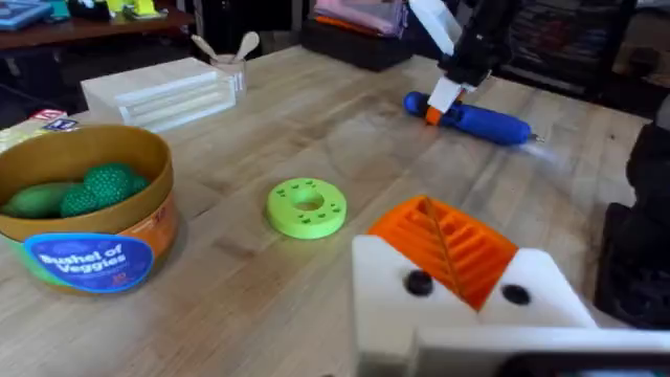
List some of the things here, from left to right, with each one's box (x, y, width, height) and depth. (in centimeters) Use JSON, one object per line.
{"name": "brown toy basket", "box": [0, 126, 177, 166], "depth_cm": 29.9}
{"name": "green toy vegetable", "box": [1, 182, 73, 37], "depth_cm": 30.0}
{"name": "green toy vegetable", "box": [60, 184, 39, 34], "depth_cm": 27.5}
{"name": "white box", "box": [82, 58, 154, 74], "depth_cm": 54.3}
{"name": "green toy vegetable", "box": [84, 163, 51, 45], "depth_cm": 28.6}
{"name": "green toy vegetable", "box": [131, 175, 18, 20], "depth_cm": 30.9}
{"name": "wooden spoon", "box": [192, 35, 31, 28], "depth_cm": 63.0}
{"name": "clear cup", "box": [210, 54, 37, 45], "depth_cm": 64.4}
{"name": "wooden spoon", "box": [229, 31, 31, 33], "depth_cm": 63.7}
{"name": "green ring", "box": [266, 178, 81, 61], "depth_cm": 42.8}
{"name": "black box", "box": [299, 20, 113, 51], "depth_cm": 80.8}

